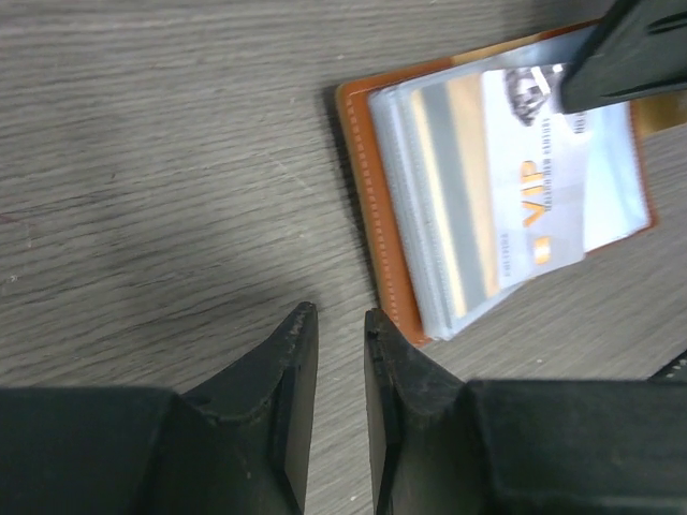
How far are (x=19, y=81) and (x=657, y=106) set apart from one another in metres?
0.252

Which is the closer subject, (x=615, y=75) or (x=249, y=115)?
(x=249, y=115)

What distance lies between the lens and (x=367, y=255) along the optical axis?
165 mm

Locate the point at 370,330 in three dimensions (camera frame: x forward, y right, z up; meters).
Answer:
(0.118, 0.007, -0.019)

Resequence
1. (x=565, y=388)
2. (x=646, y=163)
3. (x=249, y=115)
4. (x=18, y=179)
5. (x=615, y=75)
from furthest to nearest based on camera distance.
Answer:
(x=646, y=163)
(x=615, y=75)
(x=249, y=115)
(x=18, y=179)
(x=565, y=388)

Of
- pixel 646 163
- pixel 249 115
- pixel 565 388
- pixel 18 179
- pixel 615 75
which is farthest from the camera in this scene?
pixel 646 163

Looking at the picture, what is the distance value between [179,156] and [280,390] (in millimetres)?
82

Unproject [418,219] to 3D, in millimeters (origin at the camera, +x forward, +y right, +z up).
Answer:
(162, 26, 13)

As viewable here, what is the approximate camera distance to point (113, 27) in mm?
121

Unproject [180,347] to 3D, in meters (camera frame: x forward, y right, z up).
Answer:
(0.141, -0.049, -0.027)

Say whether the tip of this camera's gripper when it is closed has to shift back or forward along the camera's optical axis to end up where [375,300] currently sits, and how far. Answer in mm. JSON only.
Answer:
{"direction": "forward", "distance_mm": 25}

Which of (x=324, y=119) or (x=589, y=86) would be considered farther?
(x=589, y=86)

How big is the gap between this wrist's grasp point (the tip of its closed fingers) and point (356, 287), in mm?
23

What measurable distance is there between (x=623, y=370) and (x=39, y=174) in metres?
0.305

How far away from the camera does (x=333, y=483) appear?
0.177 metres

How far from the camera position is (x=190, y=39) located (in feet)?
0.428

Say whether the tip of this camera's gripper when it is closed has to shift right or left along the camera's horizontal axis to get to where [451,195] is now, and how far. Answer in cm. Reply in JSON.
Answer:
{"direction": "right", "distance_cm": 4.0}

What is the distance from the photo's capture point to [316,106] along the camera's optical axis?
0.152 m

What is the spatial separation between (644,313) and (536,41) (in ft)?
0.612

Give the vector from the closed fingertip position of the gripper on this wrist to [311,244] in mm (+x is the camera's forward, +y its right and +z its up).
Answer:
(9, -9, 23)

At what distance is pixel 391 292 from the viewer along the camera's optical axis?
166 millimetres

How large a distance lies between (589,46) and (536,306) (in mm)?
115

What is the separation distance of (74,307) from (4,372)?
2.3cm

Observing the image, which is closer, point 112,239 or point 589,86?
point 112,239

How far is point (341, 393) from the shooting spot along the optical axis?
17.3cm

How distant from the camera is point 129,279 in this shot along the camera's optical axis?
13.1 cm

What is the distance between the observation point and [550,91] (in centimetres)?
18.4
